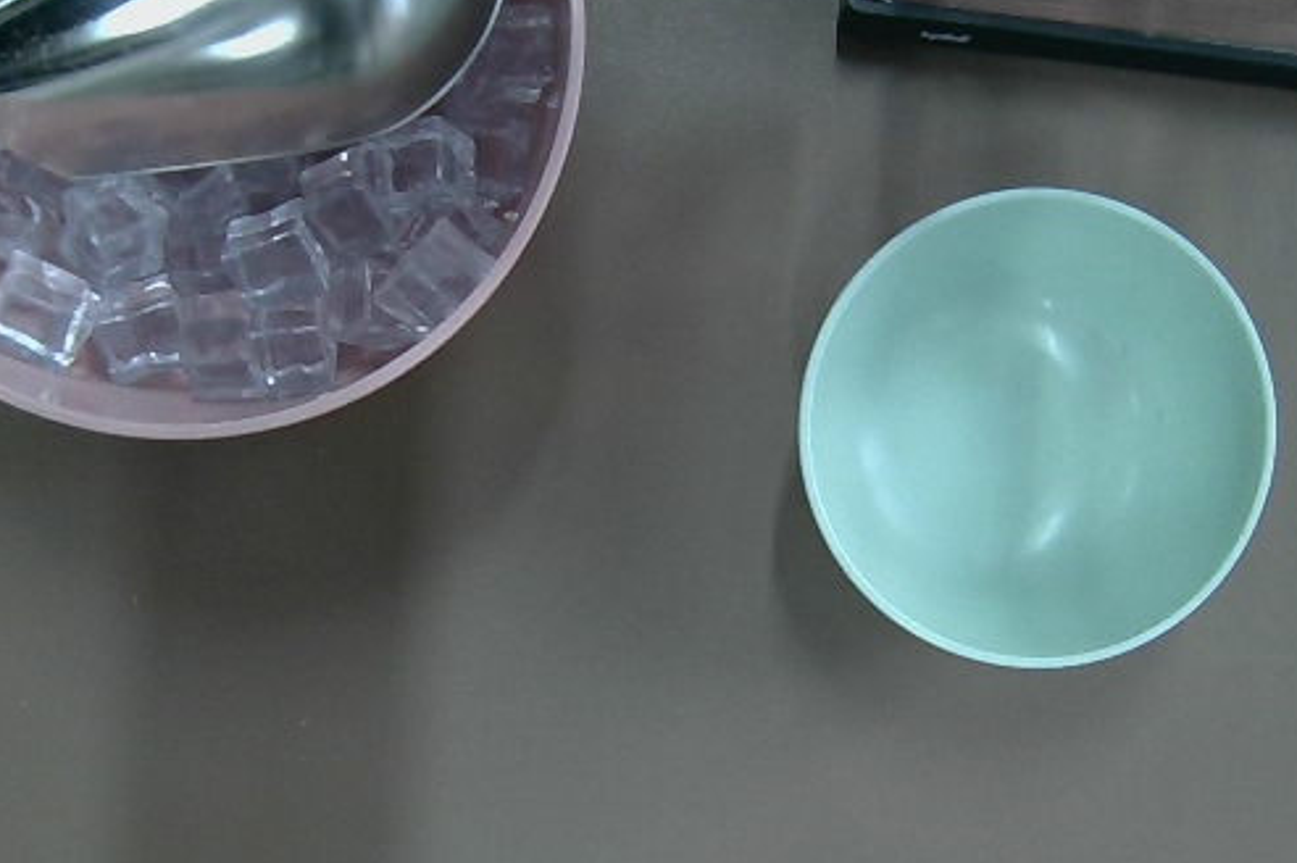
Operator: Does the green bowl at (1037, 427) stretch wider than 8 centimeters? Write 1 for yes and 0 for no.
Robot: 1
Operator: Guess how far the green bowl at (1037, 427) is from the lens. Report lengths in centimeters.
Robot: Approx. 39 centimeters
